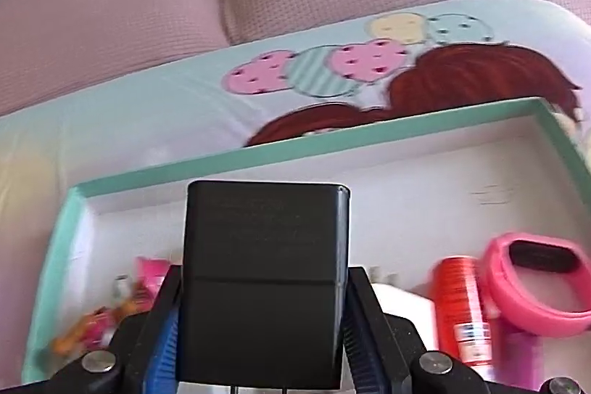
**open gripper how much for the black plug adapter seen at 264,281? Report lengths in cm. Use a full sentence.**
The span of the black plug adapter seen at 264,281 from edge to edge is 3.8 cm.

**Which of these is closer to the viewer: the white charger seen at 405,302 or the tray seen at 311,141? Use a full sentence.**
Measured from the camera, the closer of the white charger seen at 405,302 and the tray seen at 311,141 is the white charger.

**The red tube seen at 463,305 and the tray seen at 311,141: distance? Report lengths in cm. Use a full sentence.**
The direct distance between the red tube seen at 463,305 and the tray seen at 311,141 works out to 11.8 cm.

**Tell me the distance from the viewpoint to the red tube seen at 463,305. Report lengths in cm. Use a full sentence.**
From where the picture was taken, the red tube seen at 463,305 is about 16.6 cm away.

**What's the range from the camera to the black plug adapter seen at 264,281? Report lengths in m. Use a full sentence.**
The distance from the camera to the black plug adapter seen at 264,281 is 0.098 m.

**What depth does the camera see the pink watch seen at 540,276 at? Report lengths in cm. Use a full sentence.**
Along the camera's viewing axis, the pink watch seen at 540,276 is 18.2 cm out.

